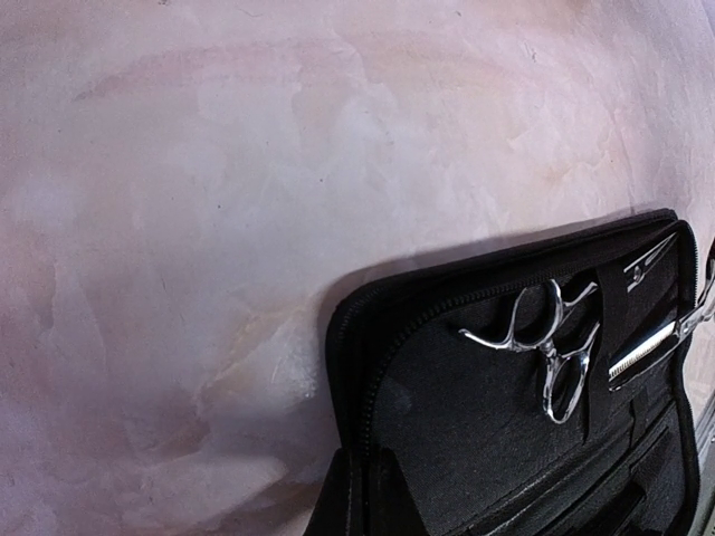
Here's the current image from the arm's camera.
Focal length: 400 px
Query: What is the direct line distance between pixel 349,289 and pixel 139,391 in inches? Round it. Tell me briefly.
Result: distance from pixel 349,289 to pixel 139,391 is roughly 2 in
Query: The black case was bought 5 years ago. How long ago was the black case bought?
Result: The black case was bought 5 years ago.
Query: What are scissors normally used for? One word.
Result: Cutting
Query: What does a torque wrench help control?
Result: It helps control how tightly a bolt or nut is fastened.
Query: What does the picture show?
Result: An open black zip case holding shiny metal scissors lies on a pale pinkish, marbled surface.
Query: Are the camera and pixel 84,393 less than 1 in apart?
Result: No.
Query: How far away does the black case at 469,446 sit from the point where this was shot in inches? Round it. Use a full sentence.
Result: The camera's distance to the black case at 469,446 comes out to 4 in.
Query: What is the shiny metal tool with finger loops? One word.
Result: Scissors
